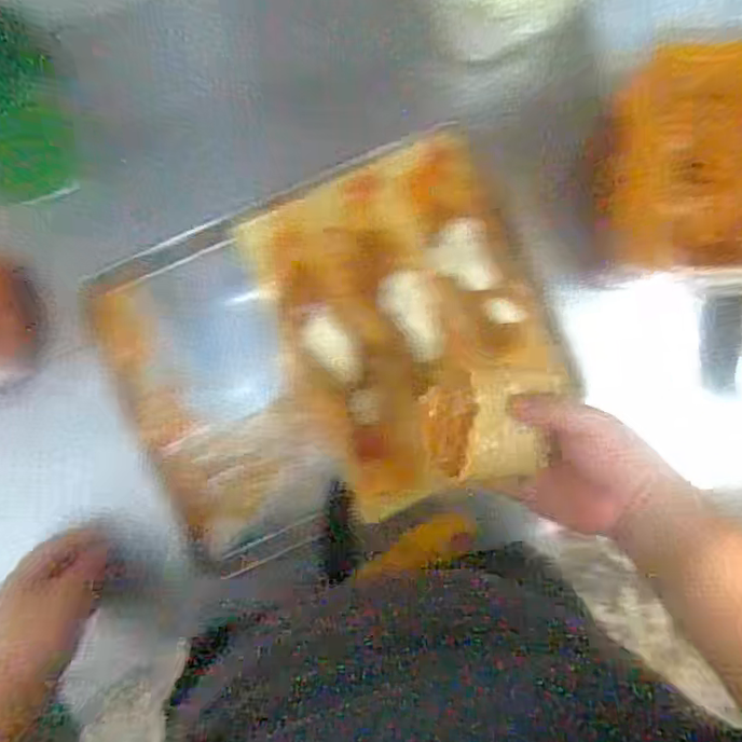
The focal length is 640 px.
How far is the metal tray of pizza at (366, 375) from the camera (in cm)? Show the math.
Endpoints: (142, 444), (533, 274)
Actual span ≈ 39.4 cm
Span in the image = √((533 - 142)² + (444 - 274)²) = 426 px
Distance = focal length · actual span / span in the image = 640 · 39.4 / 426 = 59.2 cm
